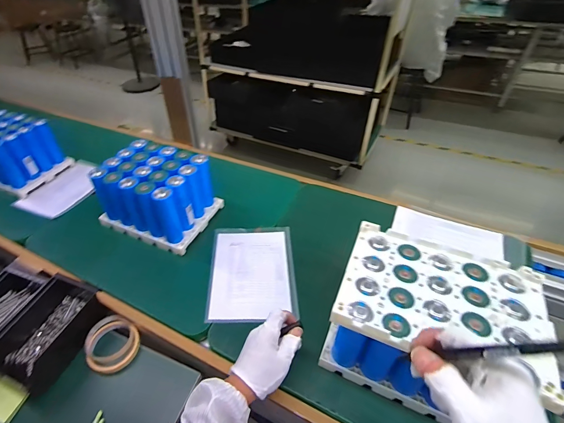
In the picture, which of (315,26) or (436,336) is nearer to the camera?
(436,336)

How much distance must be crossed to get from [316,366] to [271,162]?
218.9 cm

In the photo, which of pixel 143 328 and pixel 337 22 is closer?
pixel 143 328

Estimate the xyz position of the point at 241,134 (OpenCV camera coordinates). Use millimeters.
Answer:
(-339, -618, 2515)

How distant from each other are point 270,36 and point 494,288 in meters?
2.167

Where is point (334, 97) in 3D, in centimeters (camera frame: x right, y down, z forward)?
(32.9, -74.2, 210.1)

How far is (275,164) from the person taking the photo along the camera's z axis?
101.89 inches

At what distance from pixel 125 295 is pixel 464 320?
0.630 metres

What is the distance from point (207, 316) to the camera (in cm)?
55.2

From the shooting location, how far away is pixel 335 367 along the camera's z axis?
491 millimetres

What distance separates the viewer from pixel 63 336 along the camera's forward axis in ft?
1.633

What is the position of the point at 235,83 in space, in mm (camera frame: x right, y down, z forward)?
(-350, -935, 2285)

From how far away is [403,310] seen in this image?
1.377 ft

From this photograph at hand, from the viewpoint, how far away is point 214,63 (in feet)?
7.277

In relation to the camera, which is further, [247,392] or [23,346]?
[23,346]

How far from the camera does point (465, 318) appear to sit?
41.8 cm

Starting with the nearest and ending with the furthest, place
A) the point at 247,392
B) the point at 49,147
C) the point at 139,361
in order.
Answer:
the point at 247,392
the point at 139,361
the point at 49,147

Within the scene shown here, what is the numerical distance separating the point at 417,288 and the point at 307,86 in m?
1.862

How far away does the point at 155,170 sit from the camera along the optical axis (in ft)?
2.098

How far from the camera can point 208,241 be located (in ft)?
2.306

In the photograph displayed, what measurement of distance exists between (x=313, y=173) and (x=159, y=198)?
2.023 meters

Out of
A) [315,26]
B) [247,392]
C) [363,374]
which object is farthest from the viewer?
[315,26]

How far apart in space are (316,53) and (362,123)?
65.2 centimetres
